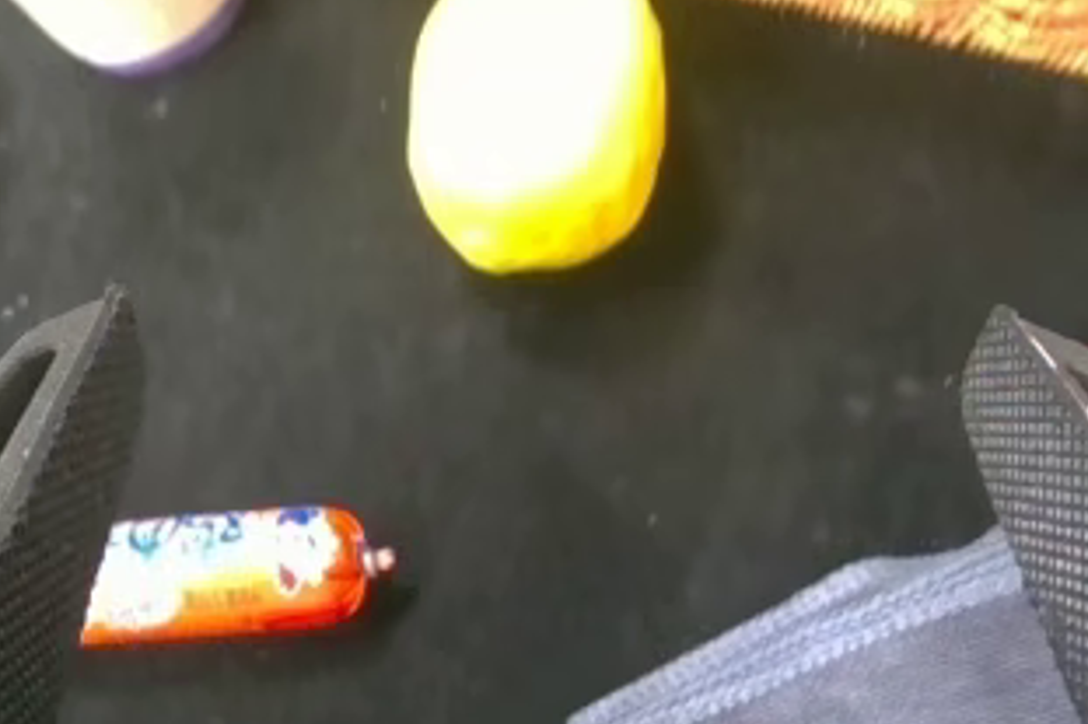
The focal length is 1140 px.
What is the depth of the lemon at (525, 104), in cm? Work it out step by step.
Real size ≈ 5.9 cm
Edge pixels: (407, 104), (666, 104)
Size in the image = 666 − 407 = 259 px
Depth = focal length × real size / size in the image = 1140 × 5.9 / 259 = 26.0 cm
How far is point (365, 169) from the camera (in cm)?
31.0
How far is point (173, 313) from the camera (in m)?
0.31
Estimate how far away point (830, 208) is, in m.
0.28
